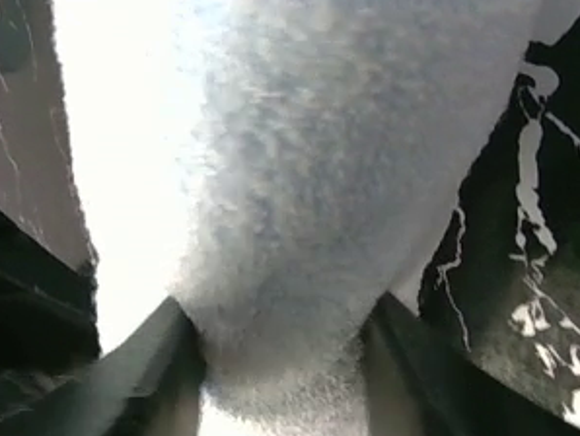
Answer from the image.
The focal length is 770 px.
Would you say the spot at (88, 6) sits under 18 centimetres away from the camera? yes
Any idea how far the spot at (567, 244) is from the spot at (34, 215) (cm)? 25.3
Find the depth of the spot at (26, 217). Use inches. 13.4
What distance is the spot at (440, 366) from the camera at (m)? 0.100
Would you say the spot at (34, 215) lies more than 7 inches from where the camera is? yes
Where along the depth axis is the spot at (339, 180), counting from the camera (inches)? 4.2
